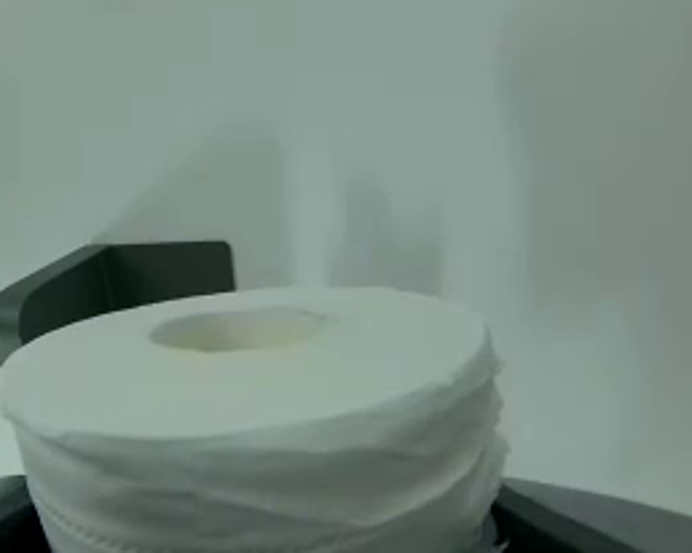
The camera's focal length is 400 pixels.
Input: Depth of the holder located at (103, 288) from the viewer? Report lengths in millimetres. Just the number.
Output: 195
Input: Using depth, how far is the holder located at (103, 288) from the point at (97, 173)? Report lengths in millimetres. Just the number.
Output: 64
Input: Estimate the distance that separates the point at (301, 49) and the point at (28, 293). Report lengths in millimetres. Just the number.
Output: 167
Input: Where along the depth axis is the point at (79, 12), counting from the camera? Report lengths in millimetres. Just the number.
Output: 149
Input: How far does the camera sit from the point at (540, 256)? Report lengths in millimetres. Just the number.
Output: 223
Input: Can you tell if the point at (446, 36) is more than 300mm away from the camera? True or false?
Output: False
Input: What is the distance between the point at (446, 36) and the point at (540, 256), measured point to point? Report lengths in millimetres. Just the number.
Output: 125
